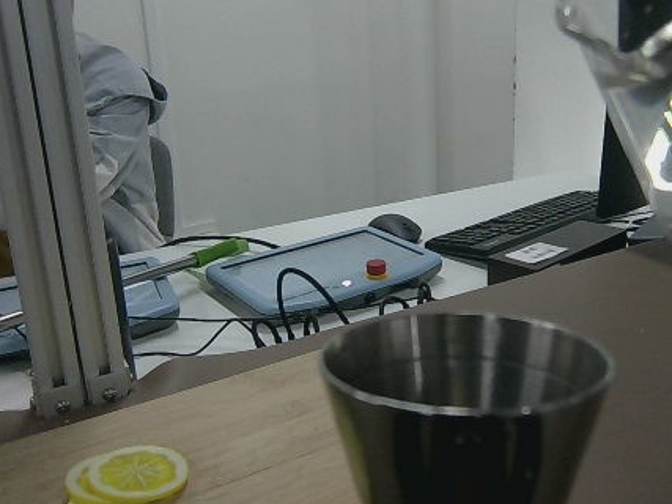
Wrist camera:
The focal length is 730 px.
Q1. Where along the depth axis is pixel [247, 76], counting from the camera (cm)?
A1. 261.9 centimeters

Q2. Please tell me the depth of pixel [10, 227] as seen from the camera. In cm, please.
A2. 52.5 centimeters

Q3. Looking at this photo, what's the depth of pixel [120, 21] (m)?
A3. 2.385 meters

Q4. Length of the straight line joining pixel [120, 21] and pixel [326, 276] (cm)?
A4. 168.3 centimeters

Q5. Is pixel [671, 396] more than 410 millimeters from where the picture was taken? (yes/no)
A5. yes

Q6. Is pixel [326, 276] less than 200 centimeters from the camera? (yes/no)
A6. yes

